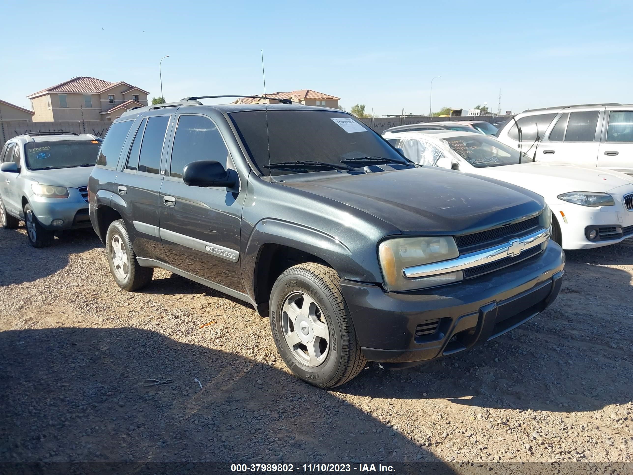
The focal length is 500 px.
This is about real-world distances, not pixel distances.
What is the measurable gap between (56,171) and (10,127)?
666 inches

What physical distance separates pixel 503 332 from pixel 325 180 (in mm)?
1584

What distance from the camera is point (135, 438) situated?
292 cm

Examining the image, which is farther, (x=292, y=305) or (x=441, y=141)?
(x=441, y=141)

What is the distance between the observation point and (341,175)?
151 inches

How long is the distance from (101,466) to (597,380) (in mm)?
3076

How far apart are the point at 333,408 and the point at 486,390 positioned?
3.30 ft

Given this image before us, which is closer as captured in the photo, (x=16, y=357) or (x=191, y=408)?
(x=191, y=408)

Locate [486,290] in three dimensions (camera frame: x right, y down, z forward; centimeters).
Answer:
(99, 31, 293)

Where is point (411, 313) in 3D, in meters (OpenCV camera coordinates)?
(0.52, 0.42, 2.76)

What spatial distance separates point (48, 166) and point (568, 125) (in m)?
9.01

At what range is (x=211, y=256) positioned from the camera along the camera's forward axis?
4016 mm

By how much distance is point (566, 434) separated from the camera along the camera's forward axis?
110 inches

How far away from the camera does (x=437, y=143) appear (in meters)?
7.16

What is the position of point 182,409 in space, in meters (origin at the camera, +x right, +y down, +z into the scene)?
(-0.85, 1.09, 3.20)

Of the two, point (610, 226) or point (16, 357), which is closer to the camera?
point (16, 357)

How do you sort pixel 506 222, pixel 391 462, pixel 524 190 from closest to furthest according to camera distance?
pixel 391 462, pixel 506 222, pixel 524 190

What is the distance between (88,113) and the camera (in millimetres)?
61469

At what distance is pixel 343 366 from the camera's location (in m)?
3.08

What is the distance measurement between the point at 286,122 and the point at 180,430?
2492 millimetres

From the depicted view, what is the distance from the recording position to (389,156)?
4.52m

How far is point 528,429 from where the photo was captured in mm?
2865

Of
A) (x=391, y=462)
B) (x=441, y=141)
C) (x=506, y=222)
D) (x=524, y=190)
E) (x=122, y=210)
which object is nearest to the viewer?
(x=391, y=462)
